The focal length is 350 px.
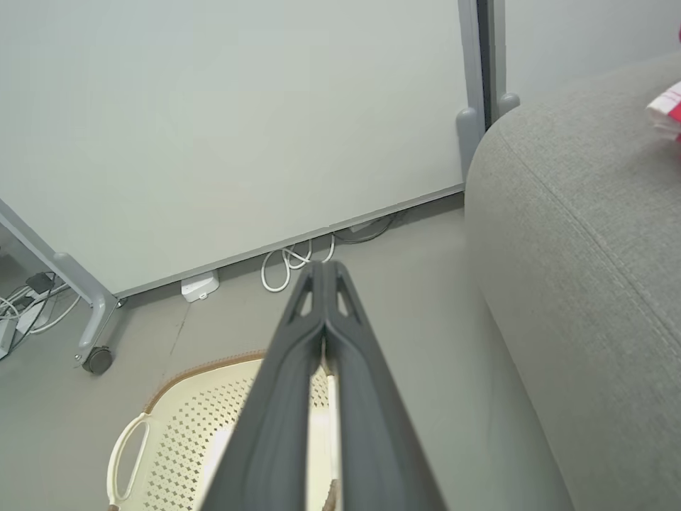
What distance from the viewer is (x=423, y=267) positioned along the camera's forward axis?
2.425 feet

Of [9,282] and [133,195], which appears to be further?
[9,282]

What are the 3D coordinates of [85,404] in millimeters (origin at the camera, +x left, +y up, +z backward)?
(575, -336, -739)

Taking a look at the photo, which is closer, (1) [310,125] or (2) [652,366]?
(2) [652,366]

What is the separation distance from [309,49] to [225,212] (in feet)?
1.218

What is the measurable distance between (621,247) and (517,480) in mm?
355

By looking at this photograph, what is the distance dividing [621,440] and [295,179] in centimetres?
63.7

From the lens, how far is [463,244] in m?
0.754

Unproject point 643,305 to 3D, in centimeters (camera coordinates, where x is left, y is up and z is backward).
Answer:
(-17.8, -3.0, -20.5)

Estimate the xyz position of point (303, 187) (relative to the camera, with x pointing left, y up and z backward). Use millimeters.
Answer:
(80, 144, -735)

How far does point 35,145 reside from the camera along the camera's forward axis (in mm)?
616

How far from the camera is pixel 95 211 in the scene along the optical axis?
0.719m

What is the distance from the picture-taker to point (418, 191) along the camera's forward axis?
2.527ft

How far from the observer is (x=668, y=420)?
0.585ft

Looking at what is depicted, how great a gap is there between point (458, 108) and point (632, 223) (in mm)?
499

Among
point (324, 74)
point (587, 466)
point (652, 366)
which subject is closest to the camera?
point (652, 366)

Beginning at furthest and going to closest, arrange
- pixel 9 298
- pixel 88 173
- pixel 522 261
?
pixel 9 298 → pixel 88 173 → pixel 522 261

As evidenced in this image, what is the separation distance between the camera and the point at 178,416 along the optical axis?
1.710ft

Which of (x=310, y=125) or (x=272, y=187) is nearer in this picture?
(x=310, y=125)

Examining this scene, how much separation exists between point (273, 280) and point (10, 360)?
2.845 feet

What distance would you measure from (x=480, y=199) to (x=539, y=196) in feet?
0.348

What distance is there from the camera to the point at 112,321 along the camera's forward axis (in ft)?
3.058

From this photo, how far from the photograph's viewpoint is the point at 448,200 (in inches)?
34.46
